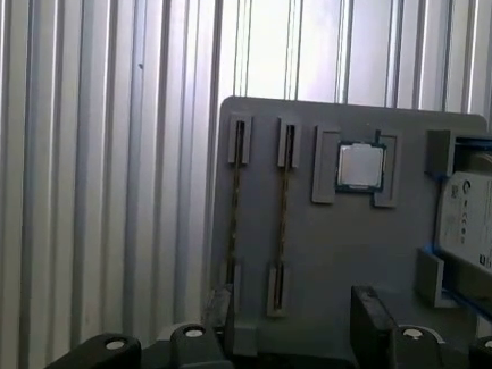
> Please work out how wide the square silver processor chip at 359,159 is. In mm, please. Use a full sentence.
The width across the square silver processor chip at 359,159 works out to 33 millimetres.
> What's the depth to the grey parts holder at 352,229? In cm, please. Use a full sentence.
The grey parts holder at 352,229 lies at roughly 34.5 centimetres from the camera.
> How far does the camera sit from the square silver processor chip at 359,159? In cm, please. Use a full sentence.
The z-distance from the camera to the square silver processor chip at 359,159 is 33.1 centimetres.
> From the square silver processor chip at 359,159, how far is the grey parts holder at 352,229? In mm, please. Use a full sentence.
As the crow flies, the square silver processor chip at 359,159 to the grey parts holder at 352,229 is 56 millimetres.
